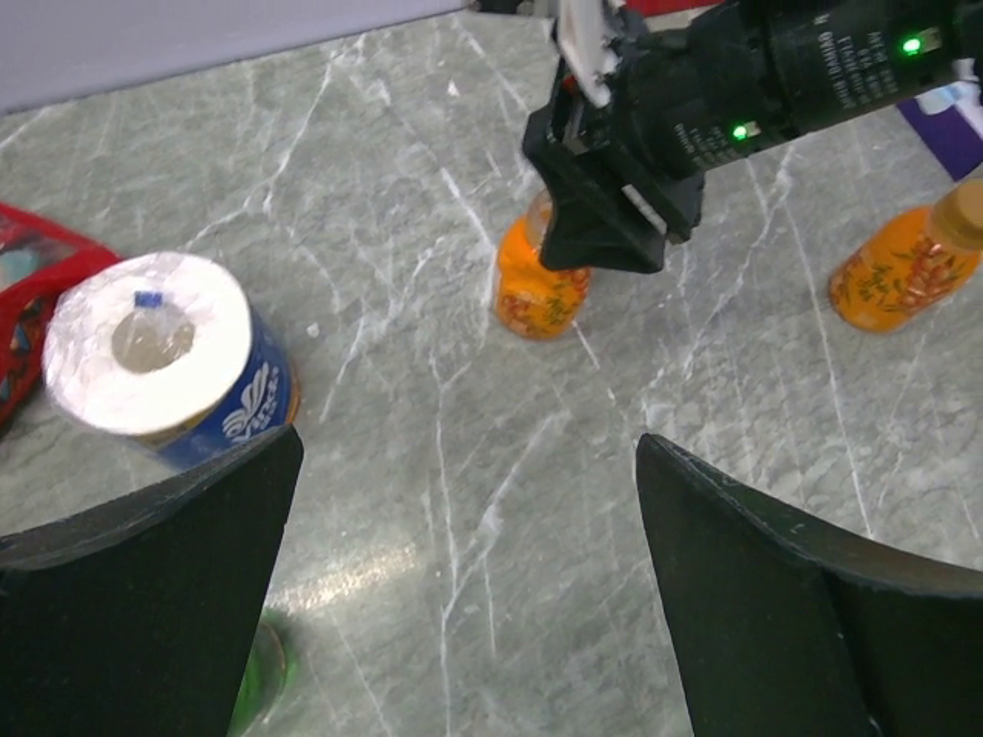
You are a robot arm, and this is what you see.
<question>If the column index for the orange bottle at pixel (538, 303) were accidentally copied from the cap at pixel (957, 215), would it be too large or too small, with columns numbered left to right?</question>
<answer>too large</answer>
<question>A curtain drawn across the picture starting from the right side would cover which first, the cap at pixel (957, 215) or the orange bottle at pixel (538, 303)?</question>
<answer>the cap</answer>
